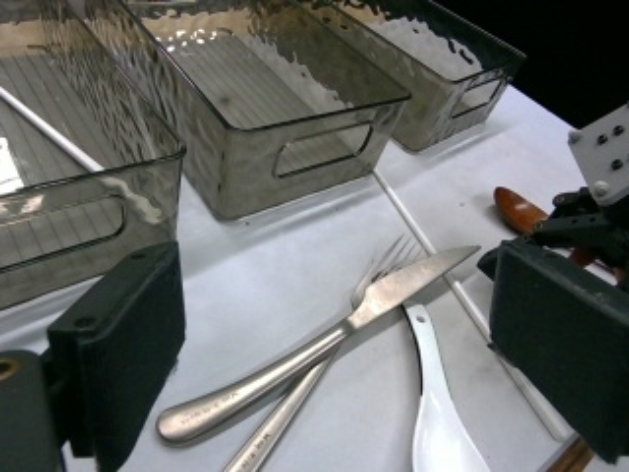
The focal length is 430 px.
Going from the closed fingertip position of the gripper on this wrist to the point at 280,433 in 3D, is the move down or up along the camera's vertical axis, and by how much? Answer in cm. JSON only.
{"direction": "down", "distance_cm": 8.8}

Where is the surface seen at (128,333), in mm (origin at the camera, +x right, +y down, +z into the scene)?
(-31, 16, 71)

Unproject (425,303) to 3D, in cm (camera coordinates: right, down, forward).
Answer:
(7.4, 4.6, 28.9)

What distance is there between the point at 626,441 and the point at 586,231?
215 mm

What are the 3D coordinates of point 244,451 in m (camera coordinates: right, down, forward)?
(-0.033, 0.100, 0.197)

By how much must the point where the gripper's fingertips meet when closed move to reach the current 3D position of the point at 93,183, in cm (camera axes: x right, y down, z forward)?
(-10.5, -3.1, 7.2)

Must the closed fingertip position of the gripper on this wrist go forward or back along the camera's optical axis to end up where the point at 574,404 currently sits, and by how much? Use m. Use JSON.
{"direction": "back", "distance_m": 0.038}

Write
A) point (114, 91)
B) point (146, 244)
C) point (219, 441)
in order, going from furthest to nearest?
point (114, 91) > point (146, 244) > point (219, 441)

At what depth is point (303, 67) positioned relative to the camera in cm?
39.6

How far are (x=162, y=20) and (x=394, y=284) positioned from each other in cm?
35.0

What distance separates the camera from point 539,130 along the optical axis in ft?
1.65

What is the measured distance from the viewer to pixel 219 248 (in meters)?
0.27

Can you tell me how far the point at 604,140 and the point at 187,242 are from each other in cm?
23.3

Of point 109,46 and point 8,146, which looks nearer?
point 8,146

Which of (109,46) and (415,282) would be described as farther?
(109,46)

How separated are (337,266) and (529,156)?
0.29 m

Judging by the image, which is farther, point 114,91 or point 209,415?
point 114,91

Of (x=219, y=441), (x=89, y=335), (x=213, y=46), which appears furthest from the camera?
(x=213, y=46)

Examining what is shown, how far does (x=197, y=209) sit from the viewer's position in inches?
11.40

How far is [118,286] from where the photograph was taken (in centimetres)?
7.6

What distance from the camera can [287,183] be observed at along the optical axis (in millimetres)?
297

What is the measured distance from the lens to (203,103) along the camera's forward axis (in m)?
0.24

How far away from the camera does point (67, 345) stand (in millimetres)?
62

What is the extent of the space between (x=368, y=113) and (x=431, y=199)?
0.11 meters

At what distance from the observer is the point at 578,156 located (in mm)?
211

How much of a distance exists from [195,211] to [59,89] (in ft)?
0.54

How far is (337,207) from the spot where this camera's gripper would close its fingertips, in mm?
217
